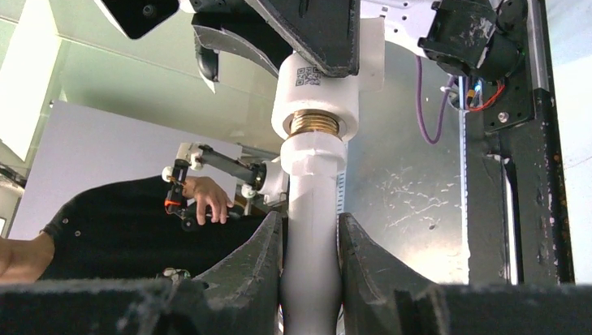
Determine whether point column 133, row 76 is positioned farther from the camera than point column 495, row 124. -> yep
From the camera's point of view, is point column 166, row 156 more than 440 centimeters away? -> nope
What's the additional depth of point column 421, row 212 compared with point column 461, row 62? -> 15.9 centimeters
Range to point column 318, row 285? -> 11.2 centimeters
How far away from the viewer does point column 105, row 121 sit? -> 200.6 centimeters
